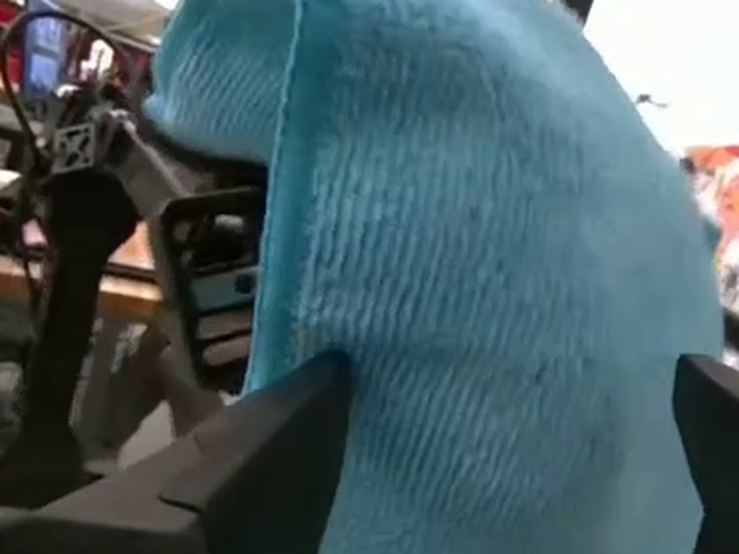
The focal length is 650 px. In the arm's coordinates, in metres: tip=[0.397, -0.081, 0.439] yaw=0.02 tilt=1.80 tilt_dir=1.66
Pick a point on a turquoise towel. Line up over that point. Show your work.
Turquoise towel: at (485, 243)
Going straight down, the gripper lands at: (493, 471)
Offset right in the picture ≈ -0.013 m
Offset up in the picture ≈ 0.007 m
Picture right, in the arm's axes = (cos(yaw), sin(yaw)) = (cos(0.02), sin(0.02)) = (1.000, 0.020)
Picture up, in the arm's axes = (-sin(yaw), cos(yaw)) = (-0.020, 1.000)
Move = offset right × picture right + offset up × picture up = -0.013 × (1.000, 0.020) + 0.007 × (-0.020, 1.000) = (-0.013, 0.007) m
New position = tip + move = (0.397, -0.081) + (-0.013, 0.007) = (0.384, -0.074) m
Distance to move = √((-0.013)² + 0.007²) = 0.015 m
Lined up before the move (within 0.02 m)? 0.015 < 0.02, so yes
